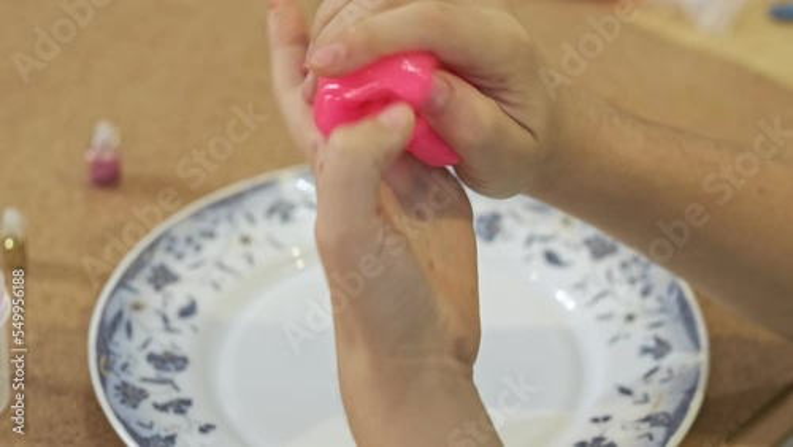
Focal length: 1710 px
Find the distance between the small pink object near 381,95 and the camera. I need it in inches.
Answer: Approximately 26.3 in.
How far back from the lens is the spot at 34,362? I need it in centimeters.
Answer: It's roughly 79.2 cm from the lens.
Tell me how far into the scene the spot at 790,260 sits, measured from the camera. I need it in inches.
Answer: 30.4 in, roughly.
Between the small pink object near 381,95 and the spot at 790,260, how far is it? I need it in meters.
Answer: 0.222 m
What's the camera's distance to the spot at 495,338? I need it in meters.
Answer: I'd say 0.808 m.
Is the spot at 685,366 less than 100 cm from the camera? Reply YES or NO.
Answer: YES.
